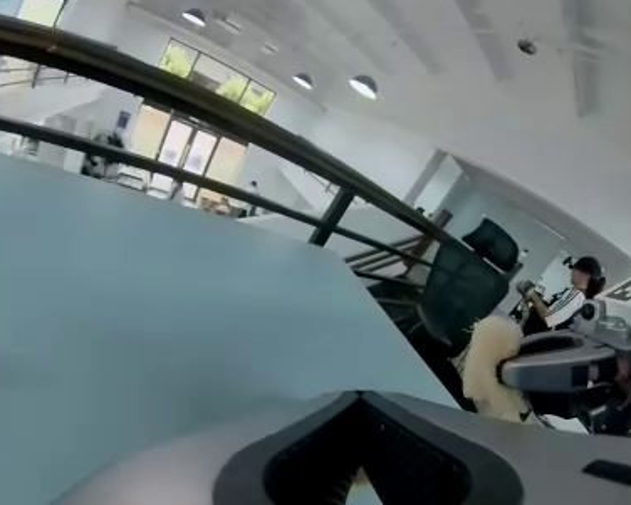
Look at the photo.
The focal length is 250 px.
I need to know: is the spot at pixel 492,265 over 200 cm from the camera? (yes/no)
No
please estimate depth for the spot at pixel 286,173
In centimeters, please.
695.0
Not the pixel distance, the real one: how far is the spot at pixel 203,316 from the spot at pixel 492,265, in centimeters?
139.9
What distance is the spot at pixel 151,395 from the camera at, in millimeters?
238
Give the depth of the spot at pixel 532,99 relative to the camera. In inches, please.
107.1
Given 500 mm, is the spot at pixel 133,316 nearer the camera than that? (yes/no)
Yes
